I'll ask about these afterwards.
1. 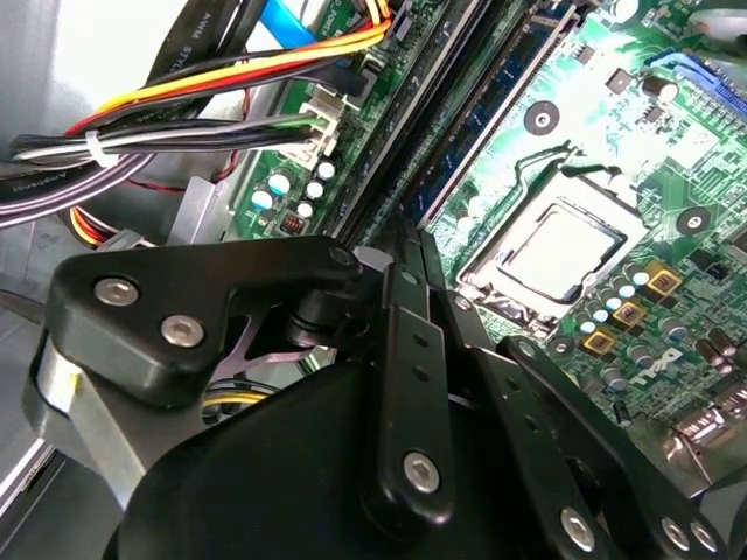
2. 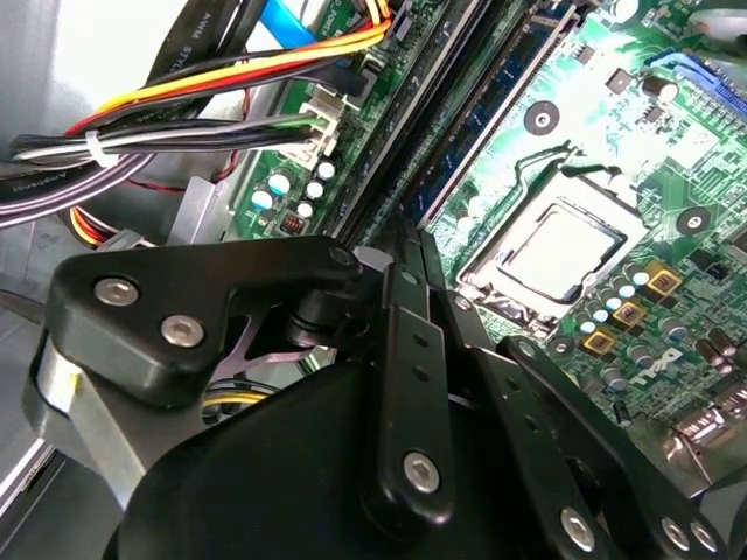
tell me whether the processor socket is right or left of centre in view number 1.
right

